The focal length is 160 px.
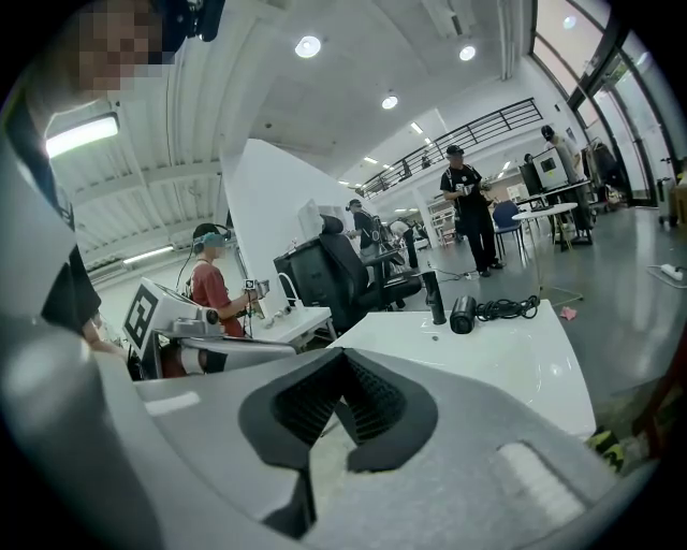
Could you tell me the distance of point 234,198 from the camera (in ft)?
5.048

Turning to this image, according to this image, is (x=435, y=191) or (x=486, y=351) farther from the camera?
(x=435, y=191)

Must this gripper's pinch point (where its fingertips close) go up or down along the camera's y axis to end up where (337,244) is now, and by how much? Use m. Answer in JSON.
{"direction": "up", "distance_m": 0.270}

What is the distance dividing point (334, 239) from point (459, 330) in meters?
1.154

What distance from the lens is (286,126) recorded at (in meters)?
3.522

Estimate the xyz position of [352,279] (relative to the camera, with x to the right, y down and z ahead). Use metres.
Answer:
(0.059, 0.070, 1.185)

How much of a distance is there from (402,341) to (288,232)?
198.7cm

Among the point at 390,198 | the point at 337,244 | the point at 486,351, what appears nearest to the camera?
the point at 486,351

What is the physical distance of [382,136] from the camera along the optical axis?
447.7cm

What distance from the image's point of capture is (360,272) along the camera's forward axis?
4.385ft

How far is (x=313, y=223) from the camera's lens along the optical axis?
246.2 cm

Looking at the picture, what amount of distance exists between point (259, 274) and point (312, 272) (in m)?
0.564

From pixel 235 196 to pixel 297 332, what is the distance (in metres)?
1.697

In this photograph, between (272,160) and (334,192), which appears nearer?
(272,160)

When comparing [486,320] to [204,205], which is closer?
[486,320]

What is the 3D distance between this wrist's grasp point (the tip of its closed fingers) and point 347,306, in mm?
1368

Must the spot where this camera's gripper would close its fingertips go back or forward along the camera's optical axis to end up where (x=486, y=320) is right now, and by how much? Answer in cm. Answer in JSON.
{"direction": "forward", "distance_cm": 25.4}

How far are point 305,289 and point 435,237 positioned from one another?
4718 millimetres

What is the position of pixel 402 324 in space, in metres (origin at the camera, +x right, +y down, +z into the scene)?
(0.215, 0.205, 0.572)

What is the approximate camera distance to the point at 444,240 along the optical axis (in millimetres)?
4571

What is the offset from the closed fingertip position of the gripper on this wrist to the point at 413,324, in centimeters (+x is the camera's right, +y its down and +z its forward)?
(25.5, 14.3, 43.1)

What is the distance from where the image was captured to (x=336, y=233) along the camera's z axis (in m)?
1.450

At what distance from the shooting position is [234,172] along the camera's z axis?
146.1 centimetres

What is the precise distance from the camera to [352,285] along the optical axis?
3.897 feet

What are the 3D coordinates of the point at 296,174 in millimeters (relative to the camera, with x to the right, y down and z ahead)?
(-884, -1774, 2682)

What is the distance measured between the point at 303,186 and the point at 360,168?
149.45 inches

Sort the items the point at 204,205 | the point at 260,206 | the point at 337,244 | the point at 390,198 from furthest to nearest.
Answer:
the point at 390,198 > the point at 204,205 > the point at 260,206 > the point at 337,244
